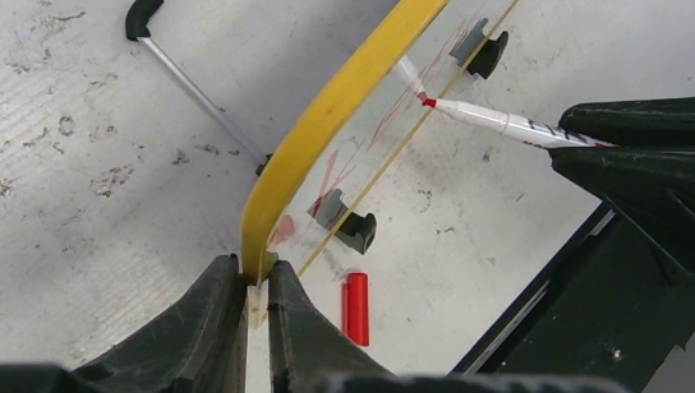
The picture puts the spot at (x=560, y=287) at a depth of 42.8 cm.
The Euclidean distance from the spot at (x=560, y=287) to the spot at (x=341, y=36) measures 25.0 cm.
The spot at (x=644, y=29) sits 47.3 cm from the camera.
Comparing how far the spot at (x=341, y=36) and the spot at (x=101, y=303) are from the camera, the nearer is the spot at (x=101, y=303).
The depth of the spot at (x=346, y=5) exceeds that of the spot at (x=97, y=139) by 7.3 cm.
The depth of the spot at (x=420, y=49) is 34.7 cm.
